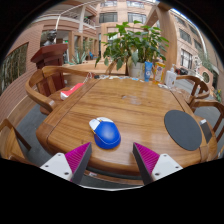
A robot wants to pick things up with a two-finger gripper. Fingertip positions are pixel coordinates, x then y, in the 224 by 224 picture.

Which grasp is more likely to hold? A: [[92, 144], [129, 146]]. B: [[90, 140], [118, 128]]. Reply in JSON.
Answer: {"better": "B", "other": "slips"}

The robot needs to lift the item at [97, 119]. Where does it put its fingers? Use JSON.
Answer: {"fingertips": [[90, 137], [118, 128]]}

